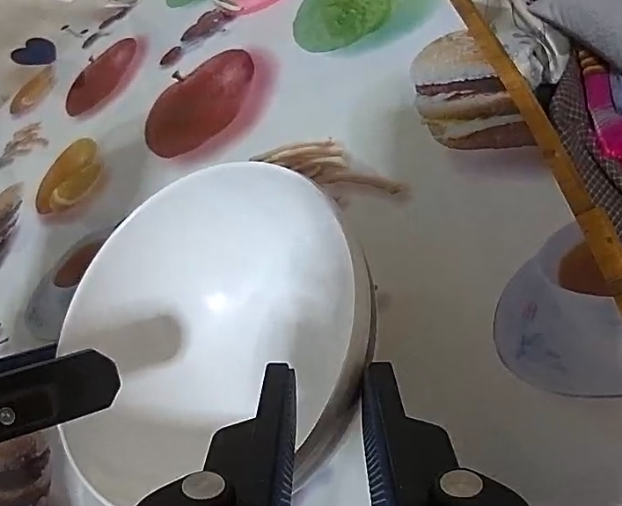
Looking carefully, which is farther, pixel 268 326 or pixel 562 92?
pixel 562 92

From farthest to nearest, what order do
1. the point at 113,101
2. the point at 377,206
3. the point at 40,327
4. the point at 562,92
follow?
1. the point at 562,92
2. the point at 113,101
3. the point at 40,327
4. the point at 377,206

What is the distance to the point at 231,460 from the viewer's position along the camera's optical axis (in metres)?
0.087

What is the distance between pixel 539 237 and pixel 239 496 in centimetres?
13.9

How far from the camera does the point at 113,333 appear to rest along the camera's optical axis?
17.9cm

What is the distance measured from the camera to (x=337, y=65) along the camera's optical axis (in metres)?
0.271

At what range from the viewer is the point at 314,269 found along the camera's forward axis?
0.163 m

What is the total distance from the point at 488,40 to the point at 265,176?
14.4 centimetres

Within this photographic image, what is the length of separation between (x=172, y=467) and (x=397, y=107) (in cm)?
17.5

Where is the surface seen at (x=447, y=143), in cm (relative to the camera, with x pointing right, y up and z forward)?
(5.5, 4.4, 21.2)

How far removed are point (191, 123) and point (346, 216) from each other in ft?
0.455

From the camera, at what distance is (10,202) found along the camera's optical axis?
0.395 meters

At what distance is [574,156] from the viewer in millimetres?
453

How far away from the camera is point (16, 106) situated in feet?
1.643

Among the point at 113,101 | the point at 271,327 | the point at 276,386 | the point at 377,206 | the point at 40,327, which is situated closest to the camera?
the point at 276,386

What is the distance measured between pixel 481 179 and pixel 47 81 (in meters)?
0.462

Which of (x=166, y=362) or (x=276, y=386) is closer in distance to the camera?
(x=276, y=386)

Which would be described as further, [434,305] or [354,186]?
[354,186]

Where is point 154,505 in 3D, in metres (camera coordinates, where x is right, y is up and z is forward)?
(-0.024, -0.039, 0.075)

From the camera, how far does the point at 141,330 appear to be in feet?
0.599

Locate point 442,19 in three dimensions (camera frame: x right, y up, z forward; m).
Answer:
(0.067, 0.118, 0.251)

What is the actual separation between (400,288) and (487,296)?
0.033 meters

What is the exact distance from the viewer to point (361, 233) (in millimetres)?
214
